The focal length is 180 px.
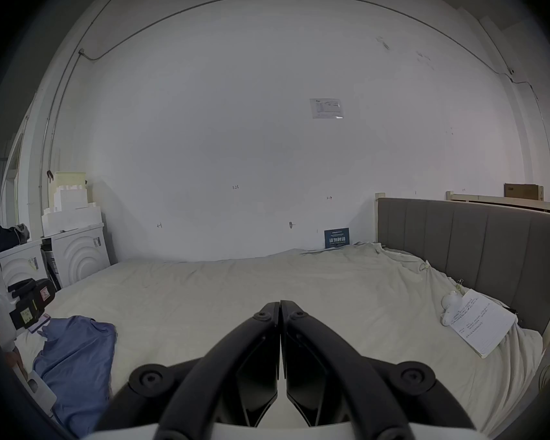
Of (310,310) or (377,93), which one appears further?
(377,93)

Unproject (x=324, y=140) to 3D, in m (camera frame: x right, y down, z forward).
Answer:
(0.333, -0.542, 1.145)

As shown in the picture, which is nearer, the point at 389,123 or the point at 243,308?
the point at 243,308

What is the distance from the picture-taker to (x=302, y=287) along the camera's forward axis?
0.68 meters

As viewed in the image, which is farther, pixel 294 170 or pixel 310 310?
pixel 294 170

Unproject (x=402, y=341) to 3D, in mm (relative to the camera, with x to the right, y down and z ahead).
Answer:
(311, 301, 312)

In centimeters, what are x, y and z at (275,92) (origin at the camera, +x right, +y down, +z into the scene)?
(-0.3, -89.9, 110.3)

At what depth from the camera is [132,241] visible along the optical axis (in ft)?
4.14

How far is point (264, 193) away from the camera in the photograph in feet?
3.93

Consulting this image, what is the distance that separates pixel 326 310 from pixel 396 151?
1271 mm

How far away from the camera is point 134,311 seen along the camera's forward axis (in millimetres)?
528

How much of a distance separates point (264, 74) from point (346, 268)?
4.577 ft

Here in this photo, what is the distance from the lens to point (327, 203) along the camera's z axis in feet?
3.93

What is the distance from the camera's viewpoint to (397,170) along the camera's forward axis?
3.782ft

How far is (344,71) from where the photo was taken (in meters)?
1.06

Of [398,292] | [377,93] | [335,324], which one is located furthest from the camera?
[377,93]

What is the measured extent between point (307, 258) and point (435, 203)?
0.72 m

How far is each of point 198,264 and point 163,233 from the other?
44.1 centimetres

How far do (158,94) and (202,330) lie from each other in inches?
66.63

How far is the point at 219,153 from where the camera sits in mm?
1169

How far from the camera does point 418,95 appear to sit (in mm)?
1043

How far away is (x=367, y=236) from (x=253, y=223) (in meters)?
0.82

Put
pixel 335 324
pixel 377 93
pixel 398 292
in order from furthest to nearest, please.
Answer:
1. pixel 377 93
2. pixel 398 292
3. pixel 335 324
